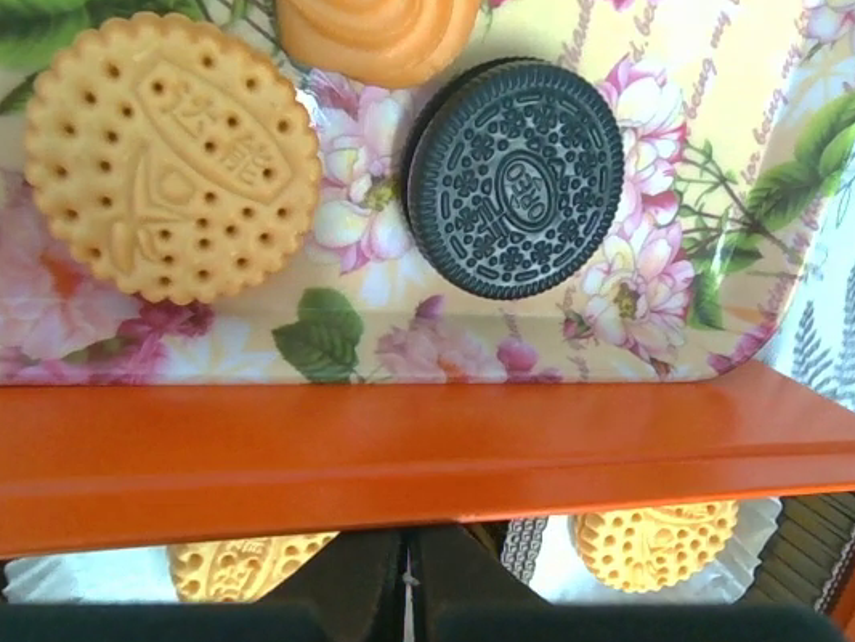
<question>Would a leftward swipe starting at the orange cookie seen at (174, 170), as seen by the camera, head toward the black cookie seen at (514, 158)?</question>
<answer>no</answer>
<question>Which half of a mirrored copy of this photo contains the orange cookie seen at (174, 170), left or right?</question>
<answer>right</answer>
